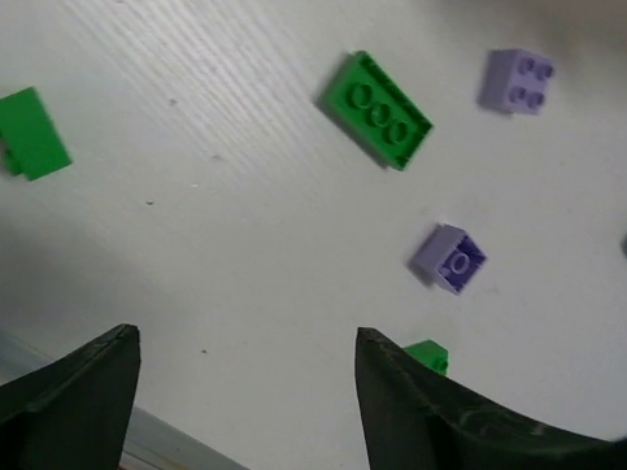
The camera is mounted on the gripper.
Would an arrow drawn from the gripper pointing away from the small green lego seen at (x=438, y=353) aim to the right or left? Answer: left
Say the small green lego seen at (x=438, y=353) is blown leftward. Does it drift toward the middle or the edge of the image? Answer: the middle
